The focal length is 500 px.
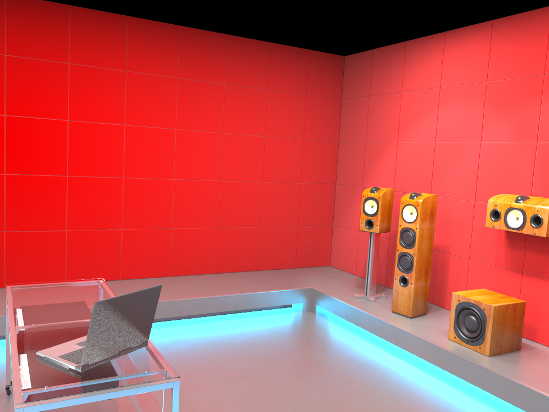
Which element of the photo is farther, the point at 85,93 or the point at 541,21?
the point at 85,93

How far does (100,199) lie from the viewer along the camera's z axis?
184 inches

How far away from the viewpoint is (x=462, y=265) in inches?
172

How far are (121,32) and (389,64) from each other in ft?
8.75

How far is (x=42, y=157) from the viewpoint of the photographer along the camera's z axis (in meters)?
4.40

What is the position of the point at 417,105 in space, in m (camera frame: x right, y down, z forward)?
(1.38, -0.97, 4.83)

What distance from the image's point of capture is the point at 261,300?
4725 millimetres

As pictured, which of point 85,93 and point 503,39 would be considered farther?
point 85,93

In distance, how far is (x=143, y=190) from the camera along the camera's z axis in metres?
4.87

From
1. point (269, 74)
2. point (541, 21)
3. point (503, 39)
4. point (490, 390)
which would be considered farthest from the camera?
point (269, 74)

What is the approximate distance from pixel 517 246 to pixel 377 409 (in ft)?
5.80

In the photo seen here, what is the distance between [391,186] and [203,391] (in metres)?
2.91

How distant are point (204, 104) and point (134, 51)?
0.83 metres

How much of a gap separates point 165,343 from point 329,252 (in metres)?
2.64

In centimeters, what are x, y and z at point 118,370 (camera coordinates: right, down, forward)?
(-59, 62, 188)

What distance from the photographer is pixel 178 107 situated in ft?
16.2

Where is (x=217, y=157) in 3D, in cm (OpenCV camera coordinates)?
(-59, -51, 521)

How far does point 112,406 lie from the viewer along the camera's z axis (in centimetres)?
202

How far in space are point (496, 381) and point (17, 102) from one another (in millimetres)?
4265

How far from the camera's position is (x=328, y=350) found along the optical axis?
4.03 metres

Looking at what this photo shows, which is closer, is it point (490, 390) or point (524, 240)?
point (490, 390)

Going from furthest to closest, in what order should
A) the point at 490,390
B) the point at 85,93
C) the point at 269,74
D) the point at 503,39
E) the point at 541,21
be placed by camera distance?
the point at 269,74, the point at 85,93, the point at 503,39, the point at 541,21, the point at 490,390

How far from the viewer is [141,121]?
478 cm
